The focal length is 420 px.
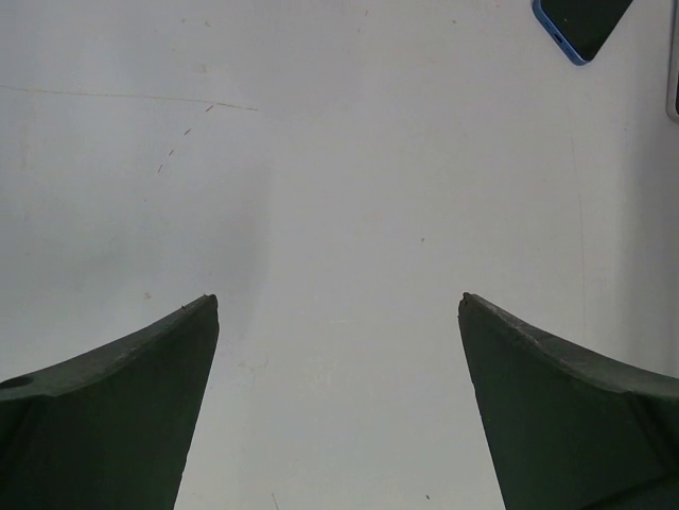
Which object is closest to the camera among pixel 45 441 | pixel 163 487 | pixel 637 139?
pixel 45 441

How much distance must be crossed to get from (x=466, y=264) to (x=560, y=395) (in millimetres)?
232

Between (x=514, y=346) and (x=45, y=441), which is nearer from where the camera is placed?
(x=45, y=441)

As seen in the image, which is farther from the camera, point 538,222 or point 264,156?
point 538,222

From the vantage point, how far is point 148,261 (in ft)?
0.766

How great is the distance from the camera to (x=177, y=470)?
0.113 metres

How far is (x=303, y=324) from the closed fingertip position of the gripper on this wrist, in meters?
0.120

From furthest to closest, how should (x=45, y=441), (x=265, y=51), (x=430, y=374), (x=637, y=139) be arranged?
1. (x=637, y=139)
2. (x=430, y=374)
3. (x=265, y=51)
4. (x=45, y=441)

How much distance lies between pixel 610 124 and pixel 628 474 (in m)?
0.387

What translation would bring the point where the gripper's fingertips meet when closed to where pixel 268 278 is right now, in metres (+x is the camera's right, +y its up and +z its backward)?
(-0.044, 0.005, -0.108)

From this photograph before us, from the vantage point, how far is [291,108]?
0.264m

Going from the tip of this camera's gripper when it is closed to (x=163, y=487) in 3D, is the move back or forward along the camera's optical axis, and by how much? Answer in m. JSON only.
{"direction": "back", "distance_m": 0.045}

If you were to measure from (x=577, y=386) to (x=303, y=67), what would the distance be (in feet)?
0.823

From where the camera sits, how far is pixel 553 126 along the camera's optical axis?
13.42 inches

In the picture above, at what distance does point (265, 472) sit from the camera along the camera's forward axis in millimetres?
254

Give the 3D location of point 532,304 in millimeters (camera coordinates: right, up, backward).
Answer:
(151, -37, -330)

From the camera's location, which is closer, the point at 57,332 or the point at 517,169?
the point at 57,332

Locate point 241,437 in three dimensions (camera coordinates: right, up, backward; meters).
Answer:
(-0.062, -0.108, -0.250)

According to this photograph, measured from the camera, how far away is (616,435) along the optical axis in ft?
0.215

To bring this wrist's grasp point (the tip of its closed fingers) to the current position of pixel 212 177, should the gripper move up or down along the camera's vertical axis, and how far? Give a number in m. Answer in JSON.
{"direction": "up", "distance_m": 0.066}

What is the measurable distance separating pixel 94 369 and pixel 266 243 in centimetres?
17.7

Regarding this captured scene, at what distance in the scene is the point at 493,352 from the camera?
118 mm

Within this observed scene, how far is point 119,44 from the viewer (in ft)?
0.755

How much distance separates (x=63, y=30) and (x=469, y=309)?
0.826 ft

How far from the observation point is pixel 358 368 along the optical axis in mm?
277

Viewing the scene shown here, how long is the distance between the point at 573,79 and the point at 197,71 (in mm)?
304

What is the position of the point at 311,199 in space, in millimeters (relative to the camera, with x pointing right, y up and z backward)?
(-21, 38, -268)
